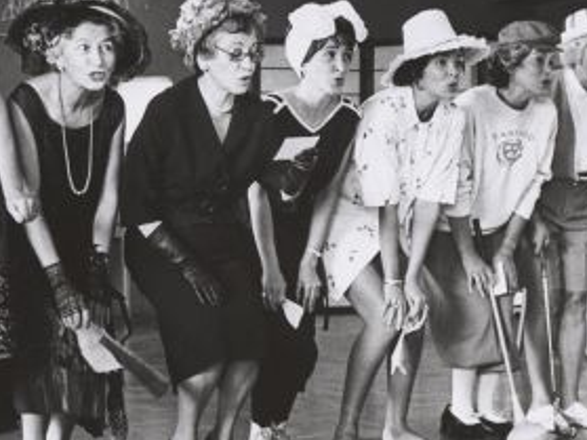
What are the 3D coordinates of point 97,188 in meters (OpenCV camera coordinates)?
(-0.57, -0.09, 4.01)

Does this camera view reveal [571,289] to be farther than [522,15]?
No

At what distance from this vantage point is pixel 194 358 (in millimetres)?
4017

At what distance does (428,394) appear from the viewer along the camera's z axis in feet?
20.7

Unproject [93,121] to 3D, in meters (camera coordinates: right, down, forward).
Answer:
(-0.58, -0.29, 4.00)

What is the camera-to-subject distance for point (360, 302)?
4.59 metres

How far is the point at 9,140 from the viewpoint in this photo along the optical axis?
3.67 metres

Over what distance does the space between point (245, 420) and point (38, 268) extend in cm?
180

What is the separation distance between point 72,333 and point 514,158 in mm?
1788

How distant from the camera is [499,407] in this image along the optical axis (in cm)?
571

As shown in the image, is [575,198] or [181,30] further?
[575,198]

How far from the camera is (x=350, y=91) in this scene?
450 inches

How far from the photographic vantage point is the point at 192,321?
4012 mm

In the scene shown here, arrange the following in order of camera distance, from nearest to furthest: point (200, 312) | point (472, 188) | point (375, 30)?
1. point (200, 312)
2. point (472, 188)
3. point (375, 30)

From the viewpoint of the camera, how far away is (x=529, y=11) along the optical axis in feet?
39.0

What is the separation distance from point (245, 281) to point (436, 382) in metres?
2.81

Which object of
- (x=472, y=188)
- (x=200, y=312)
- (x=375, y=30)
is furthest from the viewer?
(x=375, y=30)

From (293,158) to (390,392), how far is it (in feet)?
3.37

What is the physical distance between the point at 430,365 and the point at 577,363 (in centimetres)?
208

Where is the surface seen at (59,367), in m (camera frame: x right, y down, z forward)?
(-0.67, 0.42, 3.96)

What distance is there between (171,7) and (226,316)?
22.3 feet

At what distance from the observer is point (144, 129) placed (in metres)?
4.05

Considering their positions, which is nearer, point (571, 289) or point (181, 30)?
point (181, 30)
